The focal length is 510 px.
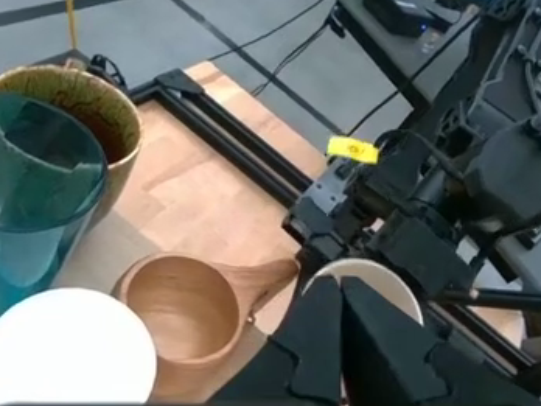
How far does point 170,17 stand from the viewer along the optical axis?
280.6 cm

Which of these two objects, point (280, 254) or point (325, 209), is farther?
point (280, 254)

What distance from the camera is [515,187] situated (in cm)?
33.3

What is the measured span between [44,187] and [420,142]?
0.936 feet

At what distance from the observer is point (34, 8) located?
2327 millimetres

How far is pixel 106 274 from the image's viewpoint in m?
0.414

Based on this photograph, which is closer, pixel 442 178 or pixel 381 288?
pixel 381 288

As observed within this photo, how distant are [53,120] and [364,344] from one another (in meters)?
0.287

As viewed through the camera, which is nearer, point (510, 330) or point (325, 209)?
point (325, 209)

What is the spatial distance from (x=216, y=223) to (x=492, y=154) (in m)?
0.438

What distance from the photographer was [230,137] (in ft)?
2.753

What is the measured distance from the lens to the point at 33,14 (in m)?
2.292

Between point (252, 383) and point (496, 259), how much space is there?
0.955 meters

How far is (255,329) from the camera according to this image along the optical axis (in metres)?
0.437

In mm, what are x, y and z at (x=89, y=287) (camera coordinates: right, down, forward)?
(-142, 66, 400)

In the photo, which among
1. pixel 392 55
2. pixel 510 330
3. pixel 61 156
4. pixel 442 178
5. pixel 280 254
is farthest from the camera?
pixel 392 55

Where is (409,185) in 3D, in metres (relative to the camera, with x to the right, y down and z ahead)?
(0.114, -0.014, 0.408)

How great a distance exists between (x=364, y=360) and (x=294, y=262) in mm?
329

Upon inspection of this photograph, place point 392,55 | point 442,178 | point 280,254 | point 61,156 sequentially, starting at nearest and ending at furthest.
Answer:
point 61,156
point 442,178
point 280,254
point 392,55

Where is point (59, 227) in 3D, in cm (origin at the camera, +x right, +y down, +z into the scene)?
(-10.7, 1.3, 26.0)

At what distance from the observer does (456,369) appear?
0.064m

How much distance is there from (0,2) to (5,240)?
2.431 metres

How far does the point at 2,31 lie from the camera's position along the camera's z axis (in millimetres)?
2137
